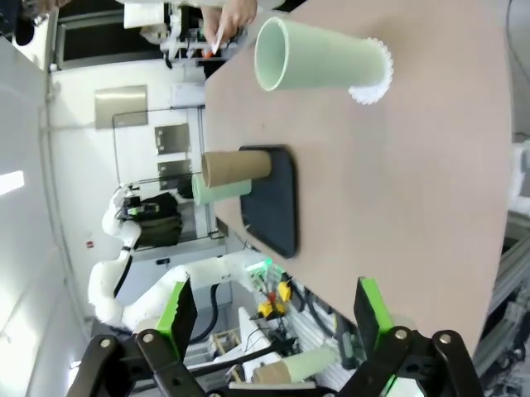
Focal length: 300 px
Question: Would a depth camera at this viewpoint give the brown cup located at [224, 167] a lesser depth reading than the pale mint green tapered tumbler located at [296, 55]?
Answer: No.

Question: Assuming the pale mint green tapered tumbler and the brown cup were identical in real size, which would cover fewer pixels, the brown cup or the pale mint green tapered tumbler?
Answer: The brown cup.

